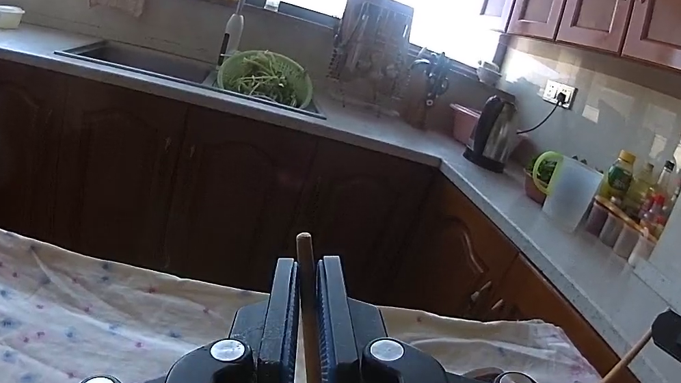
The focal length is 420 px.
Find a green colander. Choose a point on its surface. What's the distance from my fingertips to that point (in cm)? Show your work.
Where the fingertips would meet: at (301, 272), depth ≈ 13.1 cm
Green colander: at (265, 78), depth ≈ 130.8 cm
Ahead = object depth - fingertip depth = 130.8 - 13.1 = 117.7 cm
Right of the fingertips ≈ -11.4 cm
Down from the fingertips ≈ -29.6 cm
Straight-line distance = √(ahead² + right² + down²) = √(117.7² + (-11.4)² + (-29.6)²) = 121.9 cm
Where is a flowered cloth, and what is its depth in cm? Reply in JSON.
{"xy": [16, 329], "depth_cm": 28.0}
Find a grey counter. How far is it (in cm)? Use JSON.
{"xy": [378, 137], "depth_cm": 117.6}
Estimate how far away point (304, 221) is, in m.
1.20
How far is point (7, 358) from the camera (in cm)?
25.1
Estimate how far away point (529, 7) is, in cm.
126.7
